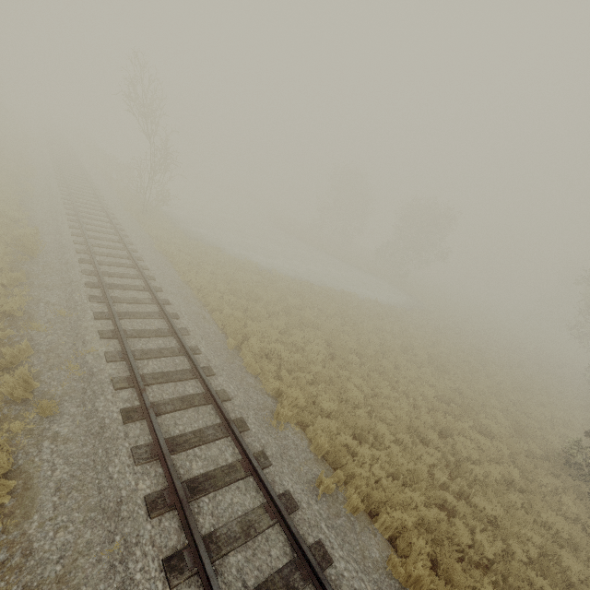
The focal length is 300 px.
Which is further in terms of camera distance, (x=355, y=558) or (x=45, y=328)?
(x=45, y=328)

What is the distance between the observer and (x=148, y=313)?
385 inches

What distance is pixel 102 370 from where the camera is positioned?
7.03 metres

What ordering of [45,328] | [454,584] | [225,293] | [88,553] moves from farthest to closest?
[225,293] > [45,328] > [454,584] > [88,553]

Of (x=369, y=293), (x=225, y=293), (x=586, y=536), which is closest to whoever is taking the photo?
(x=586, y=536)

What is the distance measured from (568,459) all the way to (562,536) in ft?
18.2

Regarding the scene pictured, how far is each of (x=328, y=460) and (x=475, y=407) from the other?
9.59m

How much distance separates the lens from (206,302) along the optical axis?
1315 centimetres

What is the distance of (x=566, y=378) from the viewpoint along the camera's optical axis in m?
25.0

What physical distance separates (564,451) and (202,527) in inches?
610

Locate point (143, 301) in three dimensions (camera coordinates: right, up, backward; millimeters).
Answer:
(-5297, -242, -10305)

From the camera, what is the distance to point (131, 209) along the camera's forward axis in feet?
66.4

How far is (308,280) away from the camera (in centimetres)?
2423

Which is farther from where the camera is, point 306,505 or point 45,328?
point 45,328

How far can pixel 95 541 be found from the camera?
4.34m

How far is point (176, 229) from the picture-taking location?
21.9m

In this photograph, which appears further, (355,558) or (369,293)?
(369,293)

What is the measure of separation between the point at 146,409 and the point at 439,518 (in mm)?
7188

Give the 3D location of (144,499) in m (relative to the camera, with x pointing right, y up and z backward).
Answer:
(-2.52, -3.41, -4.93)

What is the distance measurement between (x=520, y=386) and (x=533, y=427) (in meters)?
5.76
